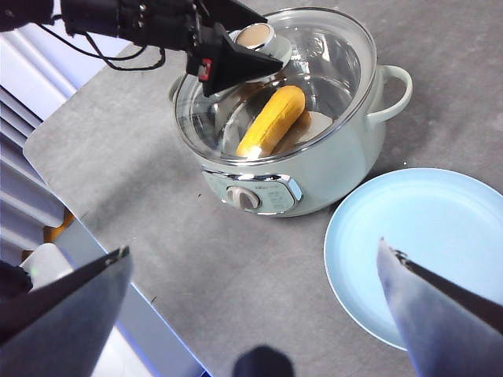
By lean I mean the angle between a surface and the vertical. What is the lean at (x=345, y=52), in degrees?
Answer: 12°.
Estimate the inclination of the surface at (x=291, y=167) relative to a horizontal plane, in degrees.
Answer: 84°.
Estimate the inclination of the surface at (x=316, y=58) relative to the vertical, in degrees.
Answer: 13°.
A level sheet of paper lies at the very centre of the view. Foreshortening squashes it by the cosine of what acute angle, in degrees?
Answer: 37°.
